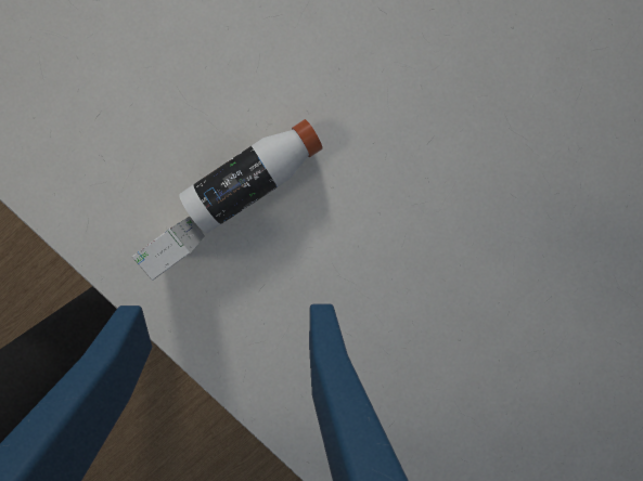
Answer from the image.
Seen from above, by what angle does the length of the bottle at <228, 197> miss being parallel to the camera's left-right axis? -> ~32°.
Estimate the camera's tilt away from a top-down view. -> ~13°.
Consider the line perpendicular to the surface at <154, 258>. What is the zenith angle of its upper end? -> ~0°.
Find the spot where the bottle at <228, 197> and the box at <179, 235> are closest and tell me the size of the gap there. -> ~0.8 centimeters.
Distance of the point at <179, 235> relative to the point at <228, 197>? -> ~5.5 centimeters.
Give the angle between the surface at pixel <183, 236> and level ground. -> ~89°.
